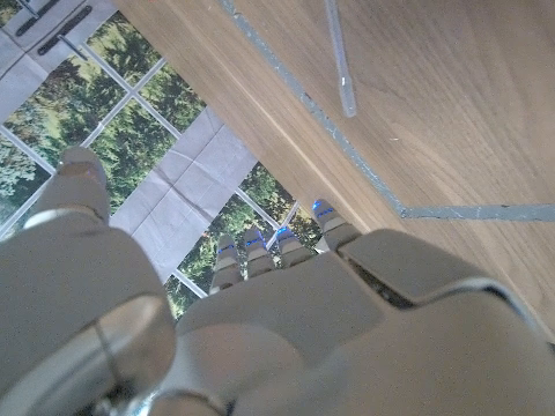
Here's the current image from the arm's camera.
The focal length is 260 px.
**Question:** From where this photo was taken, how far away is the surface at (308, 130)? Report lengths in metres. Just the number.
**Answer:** 0.352

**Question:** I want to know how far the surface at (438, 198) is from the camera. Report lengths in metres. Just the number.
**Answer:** 0.287

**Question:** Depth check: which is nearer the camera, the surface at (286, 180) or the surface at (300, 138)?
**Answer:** surface at (300, 138)

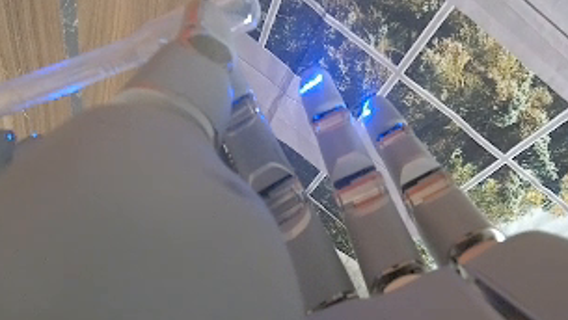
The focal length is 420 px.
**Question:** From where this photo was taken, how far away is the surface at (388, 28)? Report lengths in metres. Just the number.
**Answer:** 0.557

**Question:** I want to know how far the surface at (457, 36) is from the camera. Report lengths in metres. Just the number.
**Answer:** 0.515

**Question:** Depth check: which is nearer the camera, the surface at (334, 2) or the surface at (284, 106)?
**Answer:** surface at (334, 2)

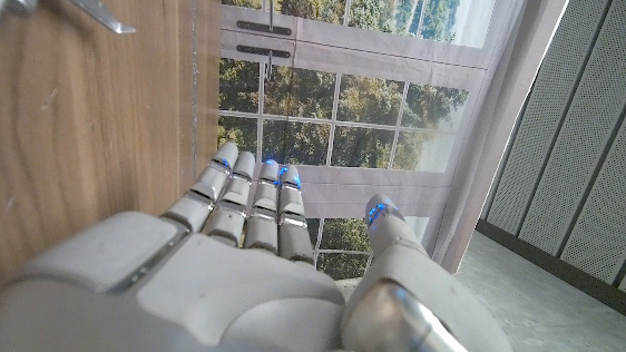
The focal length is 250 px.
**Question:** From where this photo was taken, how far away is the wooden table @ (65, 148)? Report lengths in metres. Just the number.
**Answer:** 0.118

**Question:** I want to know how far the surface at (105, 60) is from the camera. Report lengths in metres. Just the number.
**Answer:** 0.147

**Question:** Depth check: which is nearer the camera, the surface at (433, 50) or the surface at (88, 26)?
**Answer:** surface at (88, 26)

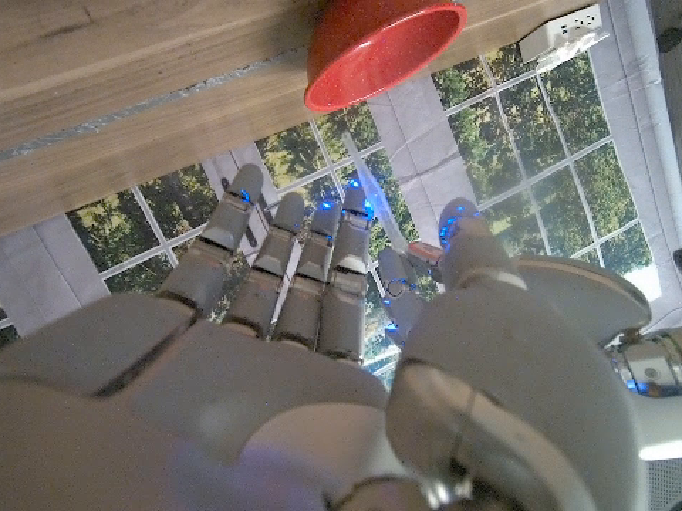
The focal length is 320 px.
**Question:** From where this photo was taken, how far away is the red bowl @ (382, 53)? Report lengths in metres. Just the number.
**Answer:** 0.351

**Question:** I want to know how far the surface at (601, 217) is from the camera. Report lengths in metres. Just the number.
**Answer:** 0.753

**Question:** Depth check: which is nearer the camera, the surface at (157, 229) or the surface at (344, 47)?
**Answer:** surface at (344, 47)

